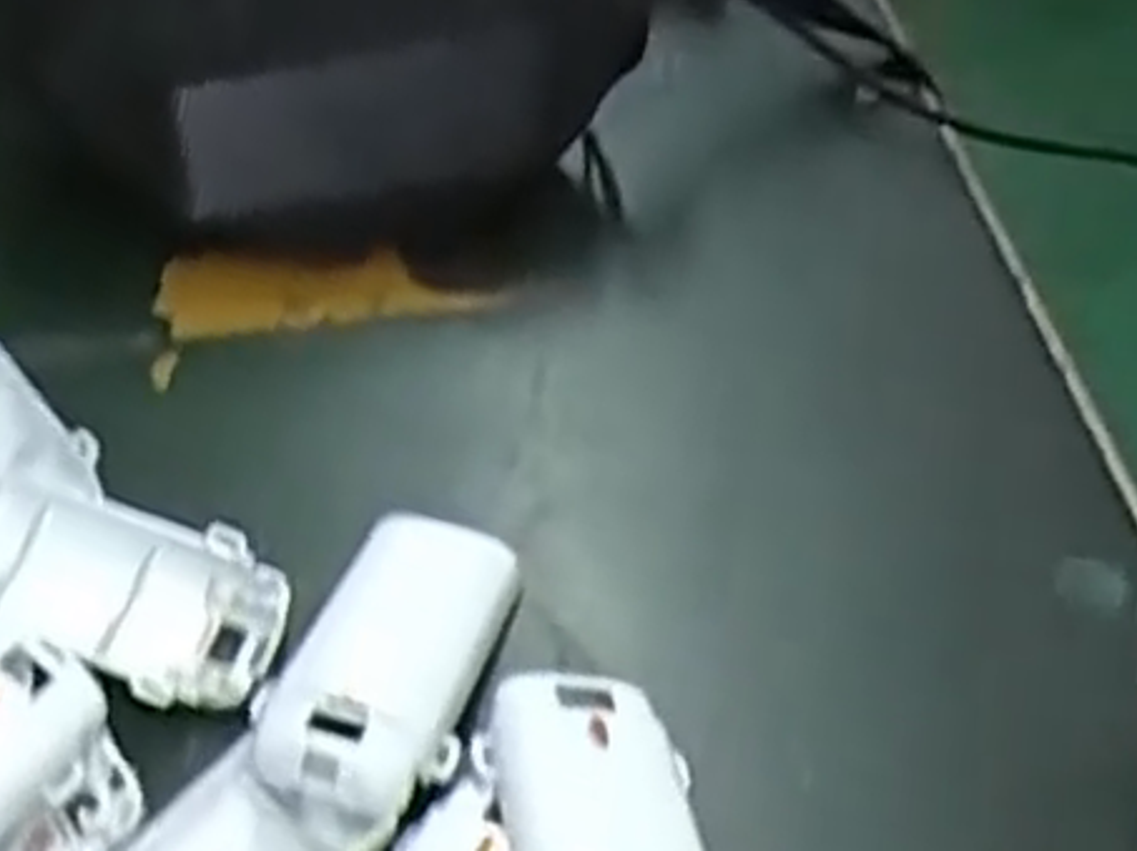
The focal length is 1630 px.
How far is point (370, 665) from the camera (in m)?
0.401
